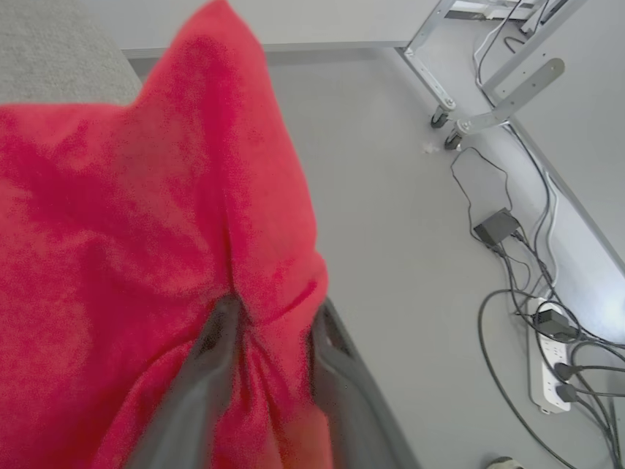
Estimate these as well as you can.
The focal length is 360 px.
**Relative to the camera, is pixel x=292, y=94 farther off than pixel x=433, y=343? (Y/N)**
Y

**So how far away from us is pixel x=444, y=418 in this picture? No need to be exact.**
~64 cm

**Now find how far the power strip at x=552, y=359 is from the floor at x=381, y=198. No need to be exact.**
~47 cm

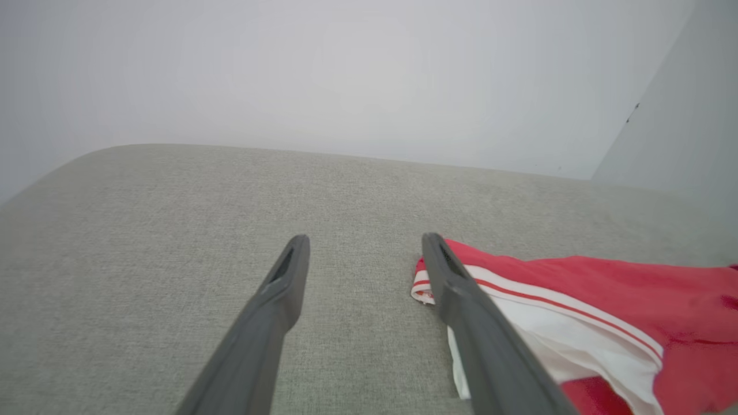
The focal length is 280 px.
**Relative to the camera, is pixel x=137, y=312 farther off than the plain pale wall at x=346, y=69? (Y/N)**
N

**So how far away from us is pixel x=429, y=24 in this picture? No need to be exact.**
~50 cm

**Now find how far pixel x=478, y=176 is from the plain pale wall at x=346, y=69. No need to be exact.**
~30 cm

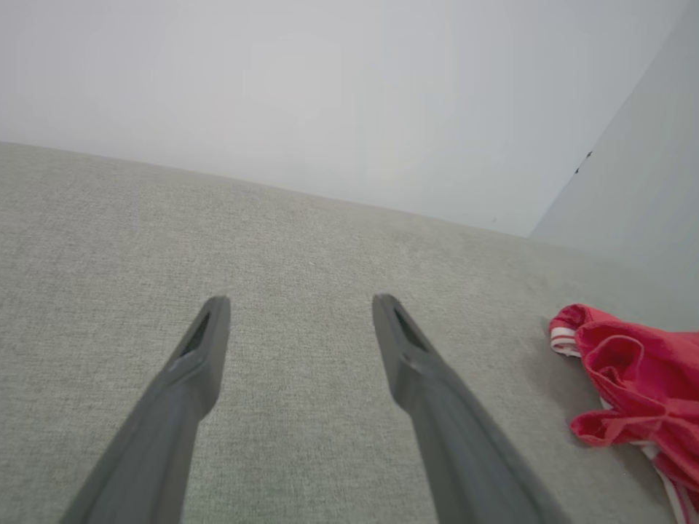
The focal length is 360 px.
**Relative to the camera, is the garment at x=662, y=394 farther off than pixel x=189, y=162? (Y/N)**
N

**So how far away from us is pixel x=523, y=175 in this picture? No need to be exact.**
~72 cm

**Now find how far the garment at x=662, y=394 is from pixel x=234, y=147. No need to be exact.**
~54 cm

